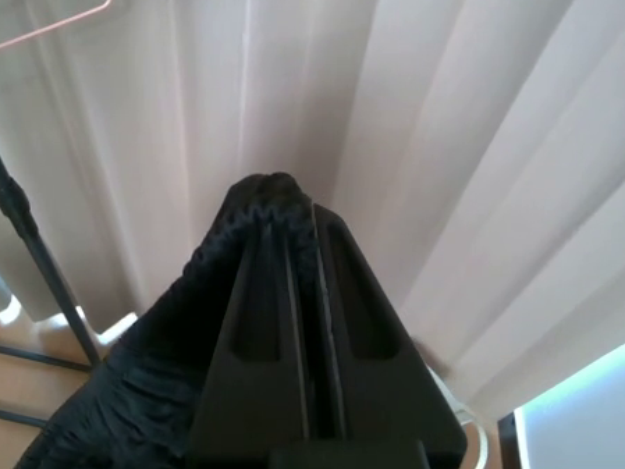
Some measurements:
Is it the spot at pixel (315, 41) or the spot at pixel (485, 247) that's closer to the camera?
spot at pixel (315, 41)

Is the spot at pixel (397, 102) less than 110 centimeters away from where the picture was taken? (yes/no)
Yes.

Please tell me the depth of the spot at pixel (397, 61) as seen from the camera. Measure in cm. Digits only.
54

